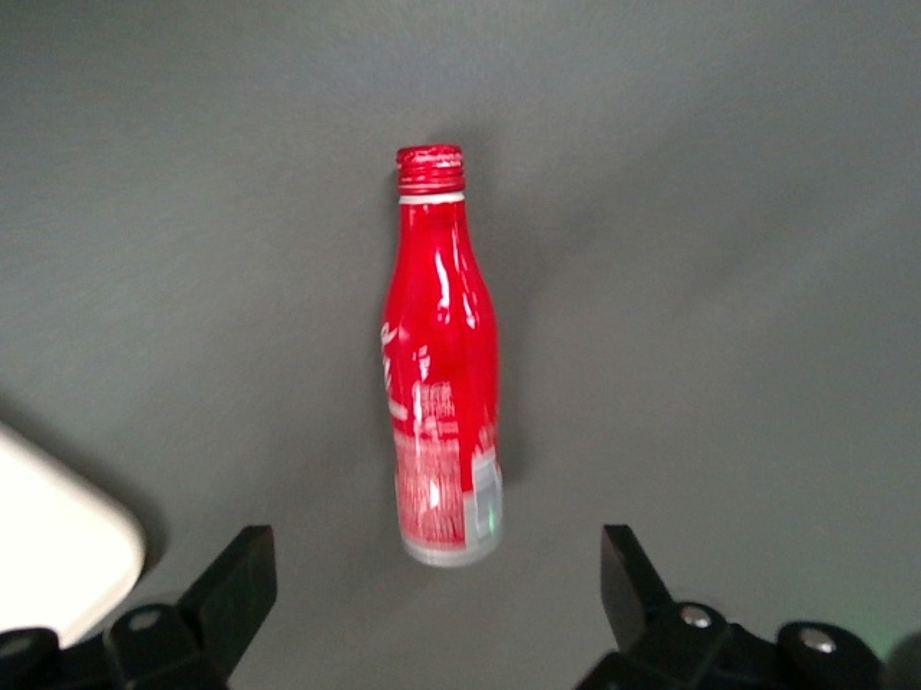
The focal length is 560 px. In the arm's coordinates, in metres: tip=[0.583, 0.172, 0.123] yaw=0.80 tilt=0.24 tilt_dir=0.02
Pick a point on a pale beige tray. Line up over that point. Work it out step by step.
Pale beige tray: pixel (58, 539)
Where the gripper would land: (410, 418)
Error right in the picture ~ -0.168 m
Error up in the picture ~ -0.065 m
Picture right, in the arm's axes = (cos(yaw), sin(yaw)) = (cos(0.80), sin(0.80)) = (0.697, 0.717)
Picture up, in the arm's axes = (-sin(yaw), cos(yaw)) = (-0.717, 0.697)
Move = error right * picture right + error up * picture up = -0.168 * (0.697, 0.717) + (-0.065) * (-0.717, 0.697) = (-0.070, -0.166) m
Target = tip + move = (0.583, 0.172) + (-0.070, -0.166) = (0.513, 0.006) m
Distance to move = sqrt((-0.070)**2 + (-0.166)**2) = 0.180 m
Lined up already (within 0.02 m)? 0.180 >= 0.02, so no
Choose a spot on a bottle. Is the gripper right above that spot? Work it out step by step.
Bottle: pixel (439, 404)
Where the gripper would land: (410, 418)
Error right in the picture ~ 0.012 m
Error up in the picture ~ 0.006 m
Picture right, in the arm's axes = (cos(yaw), sin(yaw)) = (cos(0.80), sin(0.80)) = (0.697, 0.717)
Picture up, in the arm's axes = (-sin(yaw), cos(yaw)) = (-0.717, 0.697)
Move = error right * picture right + error up * picture up = 0.012 * (0.697, 0.717) + 0.006 * (-0.717, 0.697) = (0.004, 0.013) m
Target = tip + move = (0.583, 0.172) + (0.004, 0.013) = (0.587, 0.185) m
Distance to move = sqrt(0.004**2 + 0.013**2) = 0.014 m
Lined up (within 0.02 m)? 0.014 < 0.02, so yes
